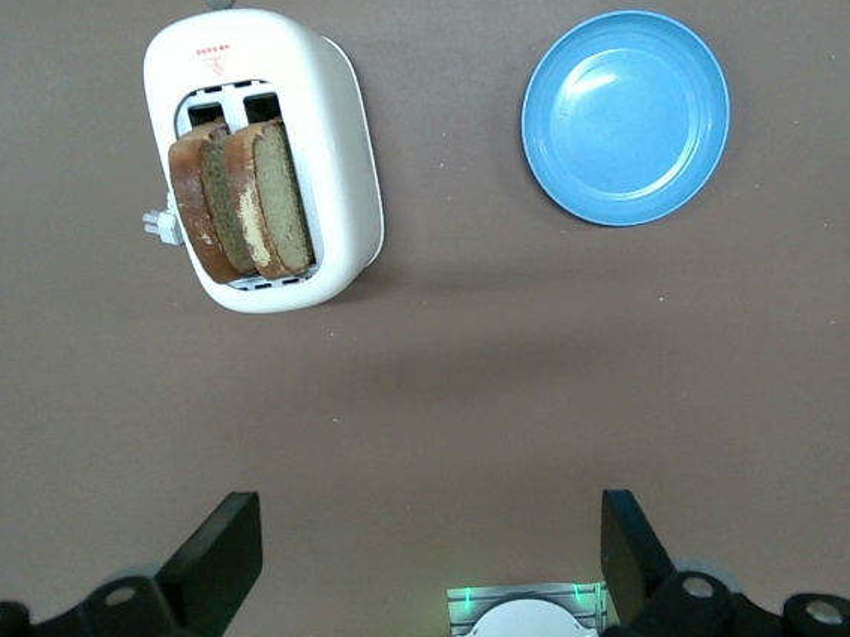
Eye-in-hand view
For the blue plate at x=625, y=116, the stationary target, which direction must the slice be moved horizontally in the image?
Answer:
right
Is the blue plate at x=625, y=116 wider than what fits between fingers that open to 10 centimeters?
Answer:
yes
The blue plate at x=625, y=116 is the goal; which way does the slice move relative to the camera: farther or closer?
Answer:
farther
